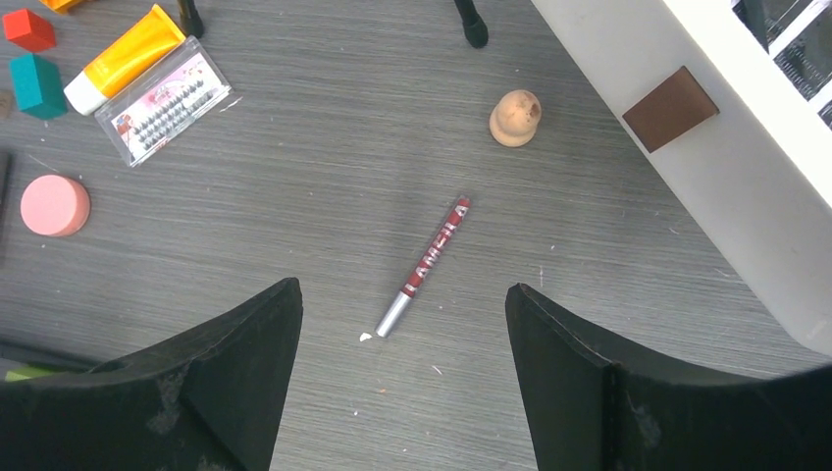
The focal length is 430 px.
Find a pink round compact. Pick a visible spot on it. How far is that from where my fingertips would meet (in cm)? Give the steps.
Where the fingertips would meet: at (402, 292), depth ≈ 14.9 cm
Pink round compact: at (56, 198), depth ≈ 37.5 cm
Ahead = object depth - fingertip depth = 37.5 - 14.9 = 22.6 cm
Right of the fingertips ≈ -31.4 cm
Down from the fingertips ≈ -5.6 cm
Total distance = √(ahead² + right² + down²) = √(22.6² + (-31.4)² + (-5.6)²) = 39.1 cm
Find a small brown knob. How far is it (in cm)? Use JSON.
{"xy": [515, 115], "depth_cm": 30.5}
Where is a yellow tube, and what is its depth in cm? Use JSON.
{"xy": [154, 34], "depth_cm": 38.2}
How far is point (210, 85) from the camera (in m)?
0.38
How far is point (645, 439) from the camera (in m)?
0.06
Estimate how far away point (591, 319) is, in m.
0.34
